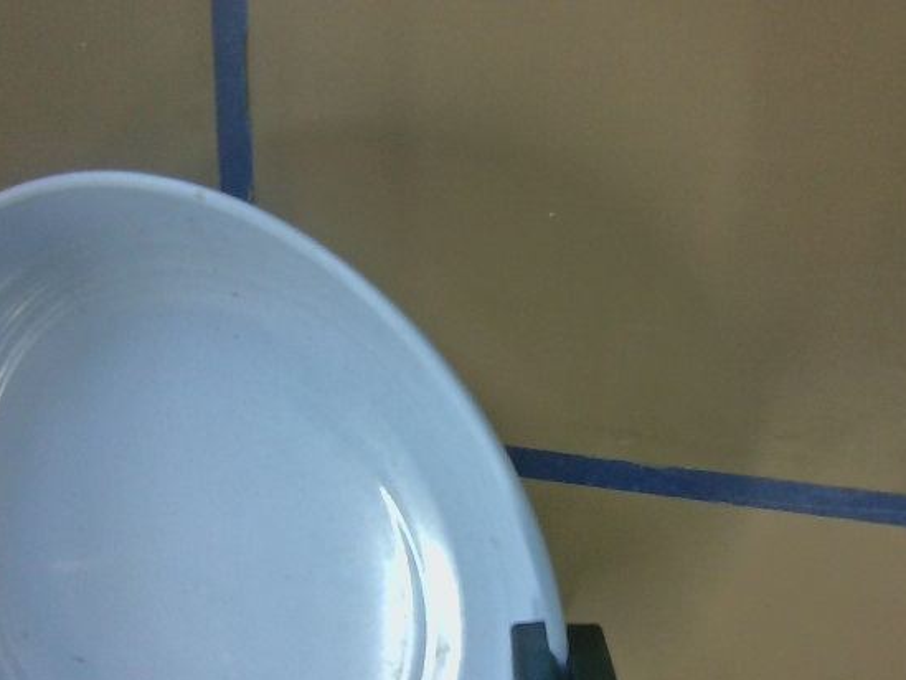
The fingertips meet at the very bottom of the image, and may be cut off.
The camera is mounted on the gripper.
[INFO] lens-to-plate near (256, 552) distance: 20 cm
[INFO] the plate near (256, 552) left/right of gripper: left
